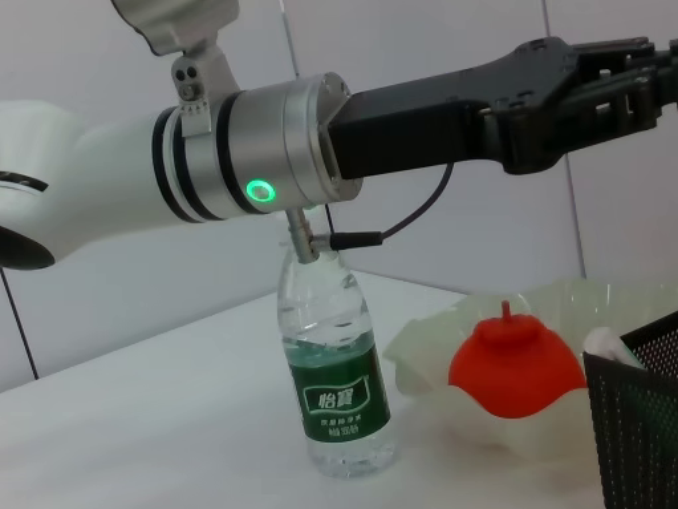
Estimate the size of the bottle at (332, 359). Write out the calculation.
Real size ~ 14.4 cm
Endpoints: (312, 262), (357, 475)
Size in pixels = sqrt((357 - 312)**2 + (475 - 262)**2) = 218 px
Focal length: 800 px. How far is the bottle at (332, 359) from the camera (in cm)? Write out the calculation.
Distance from the camera = focal length * real size / size in pixels = 800 * 14.4 / 218 = 52.8 cm
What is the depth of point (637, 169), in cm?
61.8
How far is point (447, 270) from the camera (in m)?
0.868
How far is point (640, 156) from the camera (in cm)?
61.2
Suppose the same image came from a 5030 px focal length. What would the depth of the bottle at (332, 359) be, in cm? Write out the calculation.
Distance from the camera = focal length * real size / size in pixels = 5030 * 14.4 / 218 = 332.3 cm
